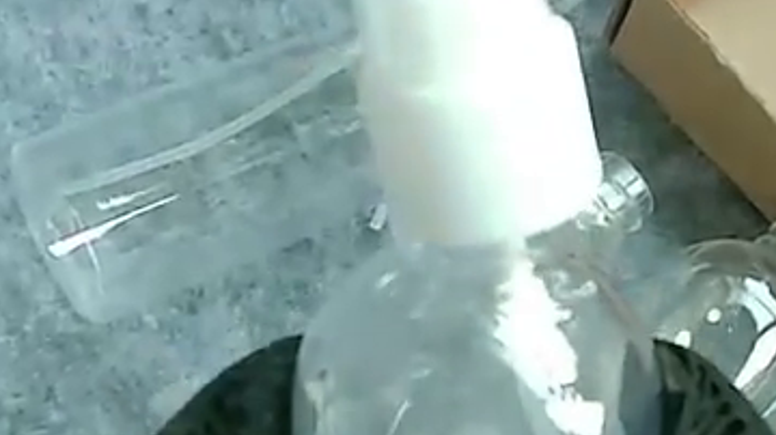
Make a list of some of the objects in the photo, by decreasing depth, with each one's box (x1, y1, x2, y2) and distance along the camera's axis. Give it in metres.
- clear plastic bottle: [576, 153, 653, 263], 0.226 m
- clear plastic bottle: [13, 32, 375, 323], 0.225 m

